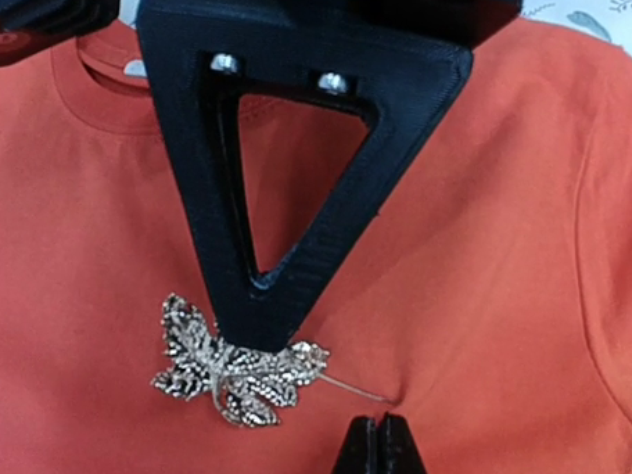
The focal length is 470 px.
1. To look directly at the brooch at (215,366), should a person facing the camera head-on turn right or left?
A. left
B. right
B
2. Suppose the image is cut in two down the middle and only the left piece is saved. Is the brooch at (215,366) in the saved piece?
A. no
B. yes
B
